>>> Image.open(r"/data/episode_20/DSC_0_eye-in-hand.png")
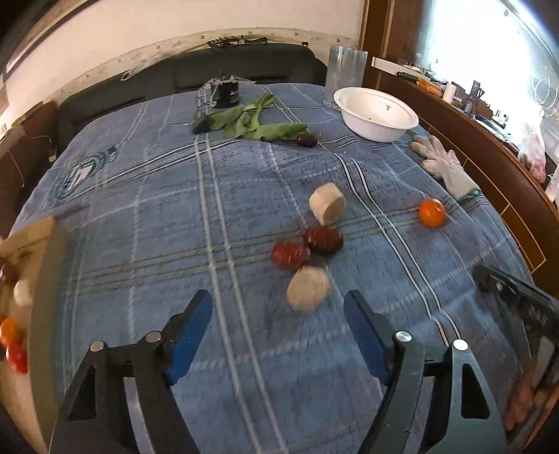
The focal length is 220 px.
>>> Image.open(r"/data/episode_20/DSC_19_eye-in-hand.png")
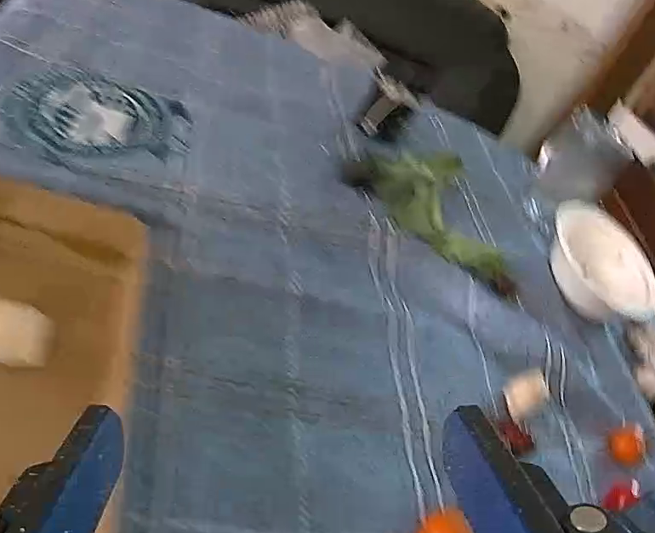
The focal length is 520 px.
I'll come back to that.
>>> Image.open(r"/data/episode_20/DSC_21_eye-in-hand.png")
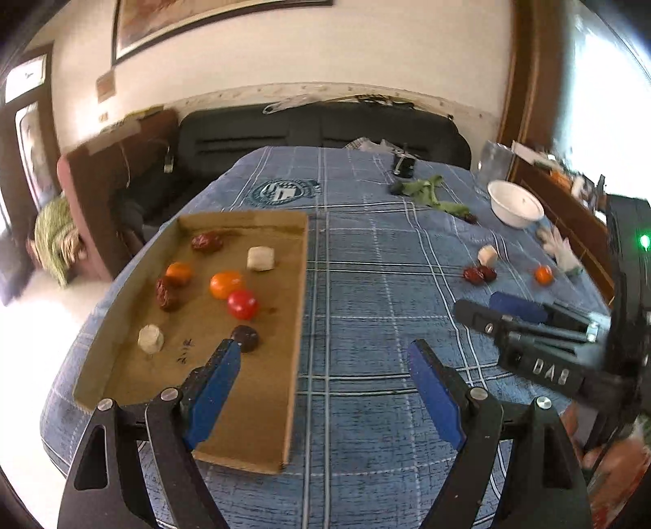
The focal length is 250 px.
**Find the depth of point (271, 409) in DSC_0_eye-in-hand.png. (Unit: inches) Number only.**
3.8

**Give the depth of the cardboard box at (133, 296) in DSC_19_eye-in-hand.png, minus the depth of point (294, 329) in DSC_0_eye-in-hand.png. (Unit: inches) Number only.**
3.8

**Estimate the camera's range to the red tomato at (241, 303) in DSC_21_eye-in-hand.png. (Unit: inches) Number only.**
9.0

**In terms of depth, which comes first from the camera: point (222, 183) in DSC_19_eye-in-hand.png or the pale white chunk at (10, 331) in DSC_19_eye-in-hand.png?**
pale white chunk at (10, 331) in DSC_19_eye-in-hand.png

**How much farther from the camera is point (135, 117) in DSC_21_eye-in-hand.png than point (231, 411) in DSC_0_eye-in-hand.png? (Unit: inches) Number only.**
35.6

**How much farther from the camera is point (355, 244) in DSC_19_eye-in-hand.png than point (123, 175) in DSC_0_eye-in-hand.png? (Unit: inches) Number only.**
6.9

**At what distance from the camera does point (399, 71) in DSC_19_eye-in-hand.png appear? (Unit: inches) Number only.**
51.7

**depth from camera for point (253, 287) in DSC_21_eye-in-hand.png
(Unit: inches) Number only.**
10.8

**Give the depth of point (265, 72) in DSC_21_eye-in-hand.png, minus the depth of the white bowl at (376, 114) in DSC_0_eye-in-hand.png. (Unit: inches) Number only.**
34.1

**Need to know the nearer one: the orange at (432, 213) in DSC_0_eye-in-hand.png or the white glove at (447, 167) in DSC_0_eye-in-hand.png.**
orange

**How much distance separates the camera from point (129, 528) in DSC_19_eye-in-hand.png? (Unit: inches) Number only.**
7.4

